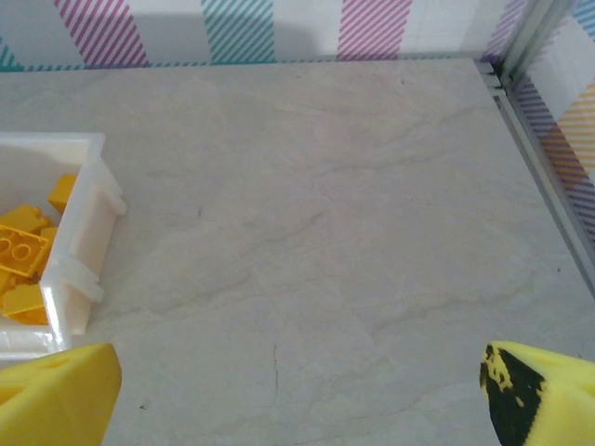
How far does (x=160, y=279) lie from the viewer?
33.5 cm

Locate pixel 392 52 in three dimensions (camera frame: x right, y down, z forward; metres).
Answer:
(0.142, -0.245, 0.517)

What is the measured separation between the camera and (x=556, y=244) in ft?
1.19

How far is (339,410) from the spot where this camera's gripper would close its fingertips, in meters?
0.22

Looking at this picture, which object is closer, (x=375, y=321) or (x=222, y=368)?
(x=222, y=368)

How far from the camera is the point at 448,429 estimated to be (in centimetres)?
27.7

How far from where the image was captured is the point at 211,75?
19.02 inches

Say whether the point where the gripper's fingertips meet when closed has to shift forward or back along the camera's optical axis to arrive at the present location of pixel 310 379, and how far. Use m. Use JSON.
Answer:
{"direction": "forward", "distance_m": 0.201}

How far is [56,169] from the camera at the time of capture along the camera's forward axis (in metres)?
0.35

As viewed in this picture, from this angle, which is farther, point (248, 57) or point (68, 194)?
point (248, 57)

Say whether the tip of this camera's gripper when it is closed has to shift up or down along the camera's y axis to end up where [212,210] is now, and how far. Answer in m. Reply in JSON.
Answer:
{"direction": "up", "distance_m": 0.049}

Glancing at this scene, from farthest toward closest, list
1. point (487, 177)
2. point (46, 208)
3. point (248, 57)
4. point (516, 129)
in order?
1. point (248, 57)
2. point (516, 129)
3. point (487, 177)
4. point (46, 208)

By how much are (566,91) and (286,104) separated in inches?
13.77

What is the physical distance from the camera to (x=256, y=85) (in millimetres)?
475

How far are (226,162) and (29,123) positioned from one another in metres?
0.25

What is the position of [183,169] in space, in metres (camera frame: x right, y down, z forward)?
(-0.120, -0.060, 0.401)

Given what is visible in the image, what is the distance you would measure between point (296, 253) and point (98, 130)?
28.2 centimetres

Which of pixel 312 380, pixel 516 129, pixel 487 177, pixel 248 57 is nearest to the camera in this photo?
pixel 312 380

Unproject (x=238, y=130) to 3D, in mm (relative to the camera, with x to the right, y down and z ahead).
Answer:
(-65, -111, 433)

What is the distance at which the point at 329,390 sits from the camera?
29.0cm

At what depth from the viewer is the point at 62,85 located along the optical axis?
0.47 metres

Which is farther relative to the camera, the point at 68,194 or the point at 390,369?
the point at 68,194

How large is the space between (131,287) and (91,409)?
26.8 centimetres

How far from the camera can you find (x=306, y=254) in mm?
351

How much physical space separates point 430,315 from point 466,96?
30.9 centimetres

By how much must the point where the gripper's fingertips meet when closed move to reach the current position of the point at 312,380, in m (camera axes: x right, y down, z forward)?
(0.014, 0.091, 0.200)

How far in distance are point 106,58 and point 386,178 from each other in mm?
412
